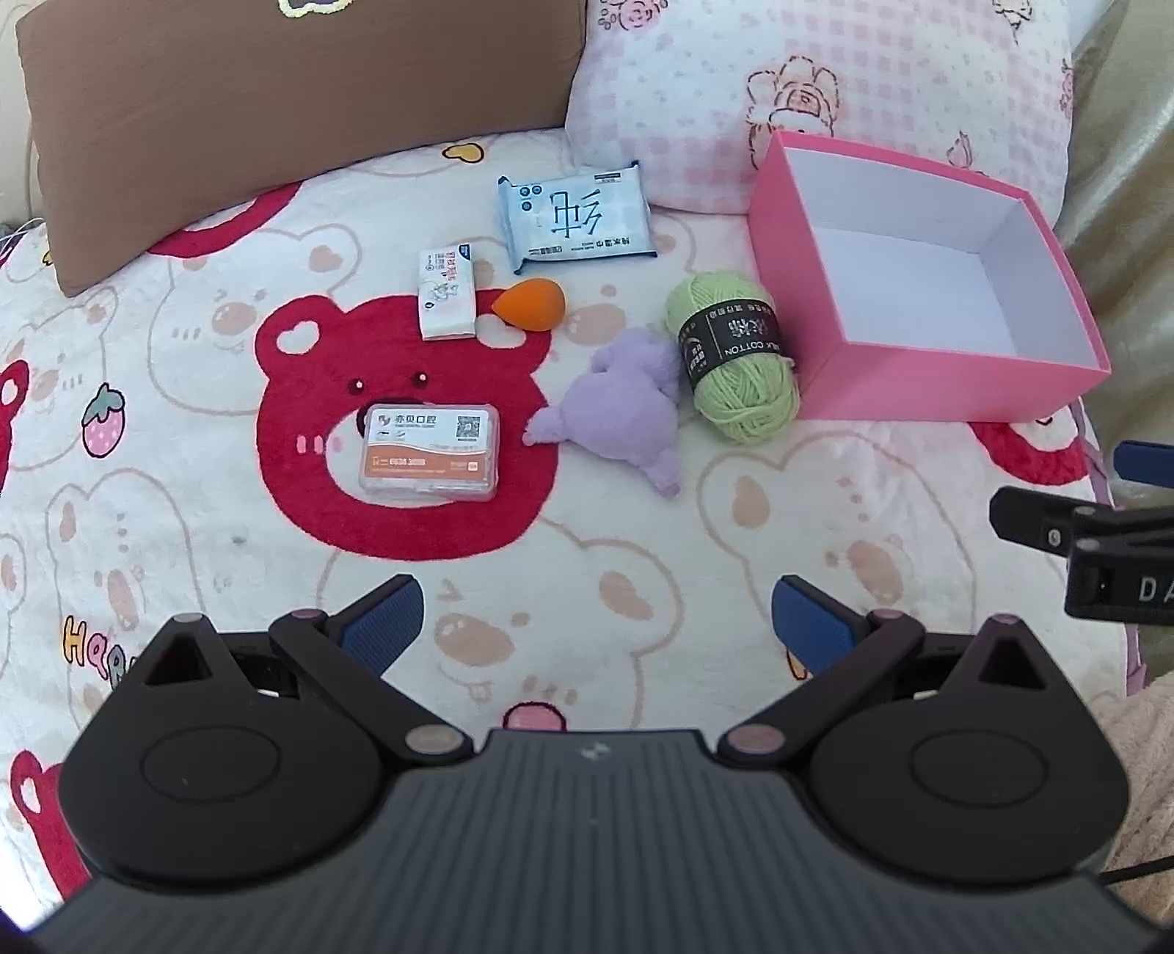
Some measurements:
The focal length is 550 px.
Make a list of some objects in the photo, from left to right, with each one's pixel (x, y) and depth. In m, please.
small white box: [447, 307]; 0.384 m
clear plastic box: [450, 452]; 0.336 m
orange makeup sponge: [533, 304]; 0.384 m
blue wet wipes pack: [602, 214]; 0.411 m
purple plush toy: [624, 409]; 0.348 m
pink checkered pillow: [694, 91]; 0.376 m
green yarn ball: [750, 398]; 0.328 m
pink open box: [902, 286]; 0.432 m

